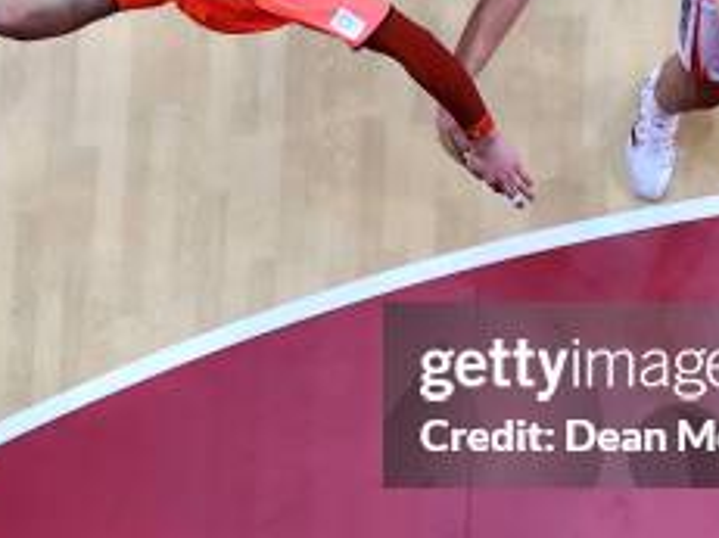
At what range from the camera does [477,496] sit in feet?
35.3

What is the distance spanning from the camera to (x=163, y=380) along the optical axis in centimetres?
1098

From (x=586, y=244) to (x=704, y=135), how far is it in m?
0.45

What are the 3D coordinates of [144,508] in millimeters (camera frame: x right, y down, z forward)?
(-559, 624, 10807)

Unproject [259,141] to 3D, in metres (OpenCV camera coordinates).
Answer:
(-0.27, -0.35, 11.35)

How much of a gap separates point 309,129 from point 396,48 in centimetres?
209

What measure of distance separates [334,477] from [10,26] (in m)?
1.48

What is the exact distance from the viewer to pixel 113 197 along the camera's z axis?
1131cm

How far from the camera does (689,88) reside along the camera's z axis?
10.4 m

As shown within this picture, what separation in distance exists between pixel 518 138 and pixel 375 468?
1.05 meters

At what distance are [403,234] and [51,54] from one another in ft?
3.75

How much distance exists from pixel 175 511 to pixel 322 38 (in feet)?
4.87

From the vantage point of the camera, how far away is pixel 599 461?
35.4 ft

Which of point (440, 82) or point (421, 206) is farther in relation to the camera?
point (421, 206)

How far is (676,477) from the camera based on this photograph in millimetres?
10745

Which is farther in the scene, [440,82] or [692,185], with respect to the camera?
[692,185]

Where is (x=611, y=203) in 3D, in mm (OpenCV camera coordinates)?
(675, -175, 11155)

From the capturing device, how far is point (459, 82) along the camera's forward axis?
9.35m

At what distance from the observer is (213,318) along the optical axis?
1110cm

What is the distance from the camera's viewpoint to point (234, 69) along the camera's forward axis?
11.5 meters

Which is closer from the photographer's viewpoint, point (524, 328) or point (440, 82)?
point (440, 82)
